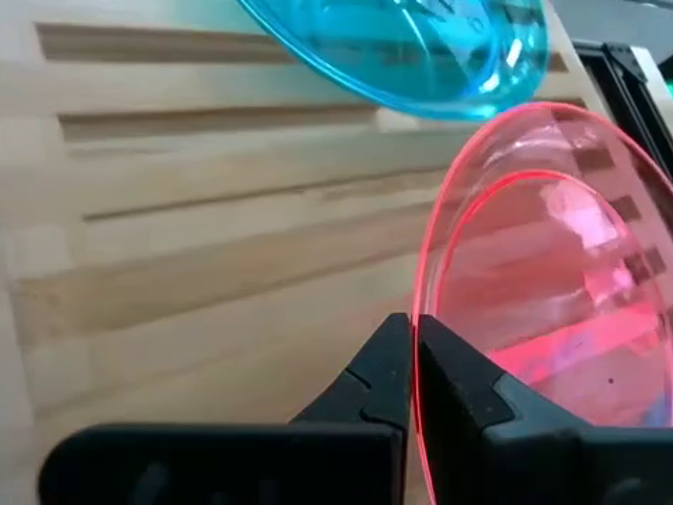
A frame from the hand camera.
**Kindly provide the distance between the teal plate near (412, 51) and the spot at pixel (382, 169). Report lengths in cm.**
5.5

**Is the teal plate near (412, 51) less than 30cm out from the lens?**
Yes.

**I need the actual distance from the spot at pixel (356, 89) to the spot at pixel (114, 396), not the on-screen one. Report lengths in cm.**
11.2

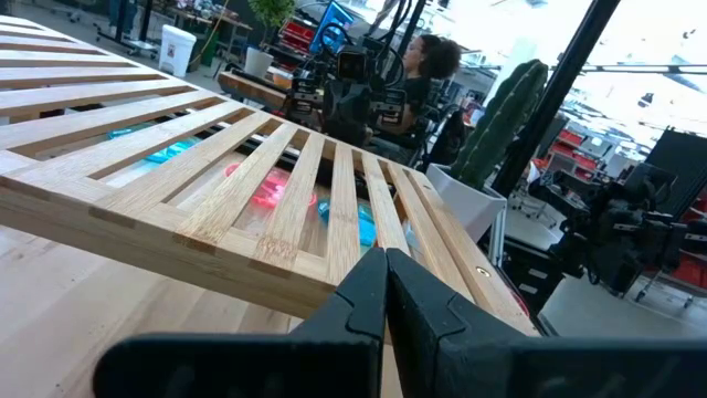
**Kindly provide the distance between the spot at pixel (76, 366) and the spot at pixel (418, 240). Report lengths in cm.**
24.1

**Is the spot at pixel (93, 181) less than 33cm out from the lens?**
Yes.

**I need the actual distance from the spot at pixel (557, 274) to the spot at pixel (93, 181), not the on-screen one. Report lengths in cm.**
104.0

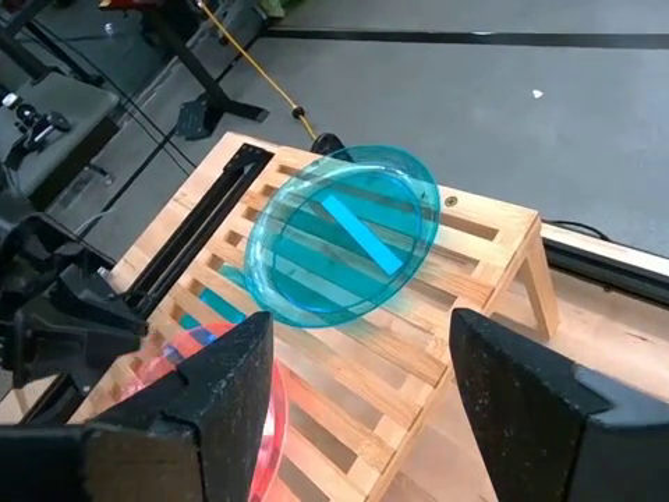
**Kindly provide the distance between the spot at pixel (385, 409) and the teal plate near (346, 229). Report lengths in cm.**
13.7

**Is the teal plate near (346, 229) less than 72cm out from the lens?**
Yes.

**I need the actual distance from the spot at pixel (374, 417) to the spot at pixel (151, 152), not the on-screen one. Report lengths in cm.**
300.9

